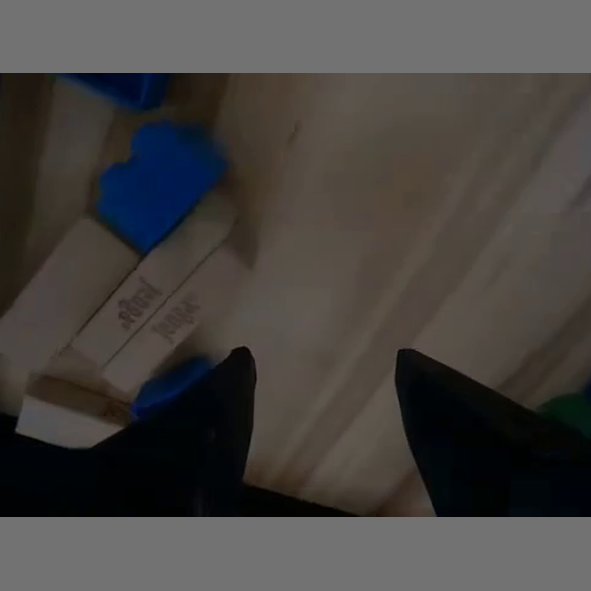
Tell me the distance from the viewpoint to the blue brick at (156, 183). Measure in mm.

115 millimetres

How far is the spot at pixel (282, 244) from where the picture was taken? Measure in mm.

156 millimetres

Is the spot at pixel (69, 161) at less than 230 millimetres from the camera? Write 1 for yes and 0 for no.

1

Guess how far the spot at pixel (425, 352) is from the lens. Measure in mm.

181 millimetres

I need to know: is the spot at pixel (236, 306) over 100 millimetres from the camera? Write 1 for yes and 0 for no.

1

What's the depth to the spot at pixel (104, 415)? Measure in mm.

181 millimetres

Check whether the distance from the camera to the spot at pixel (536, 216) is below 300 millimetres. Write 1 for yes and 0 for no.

1

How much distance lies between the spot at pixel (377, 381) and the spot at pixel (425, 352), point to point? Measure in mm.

26 millimetres

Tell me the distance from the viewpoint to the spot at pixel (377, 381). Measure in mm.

189 millimetres

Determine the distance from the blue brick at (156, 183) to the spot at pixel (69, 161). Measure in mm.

48 millimetres

